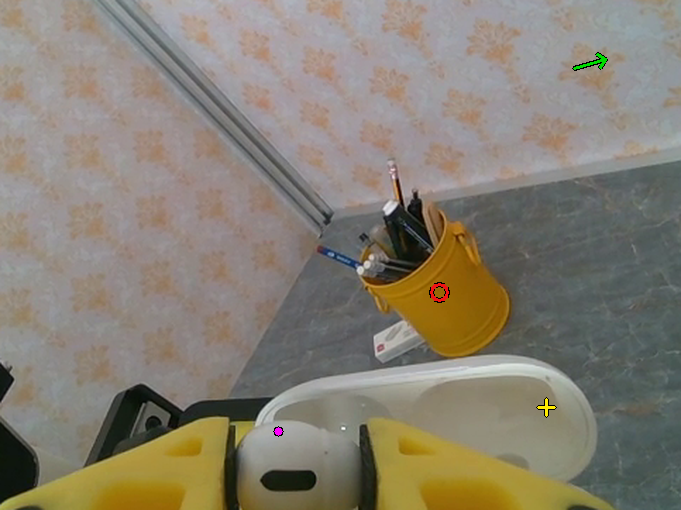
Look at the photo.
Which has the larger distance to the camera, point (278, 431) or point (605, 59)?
point (605, 59)
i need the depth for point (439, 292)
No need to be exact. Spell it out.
forty-eight centimetres
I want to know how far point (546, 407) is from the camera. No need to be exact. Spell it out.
nine centimetres
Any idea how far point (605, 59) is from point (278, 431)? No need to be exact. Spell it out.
fifty-four centimetres
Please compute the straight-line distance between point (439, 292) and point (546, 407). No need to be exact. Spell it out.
forty centimetres
